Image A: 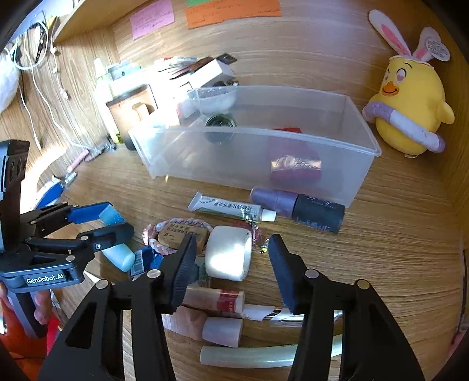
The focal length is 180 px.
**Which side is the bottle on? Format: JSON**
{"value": "right"}

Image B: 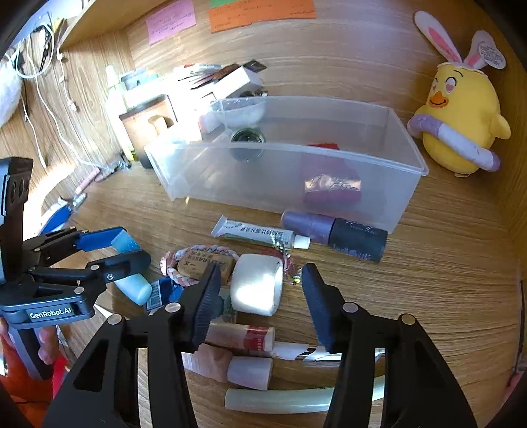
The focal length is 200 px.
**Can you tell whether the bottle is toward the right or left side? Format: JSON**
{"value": "right"}

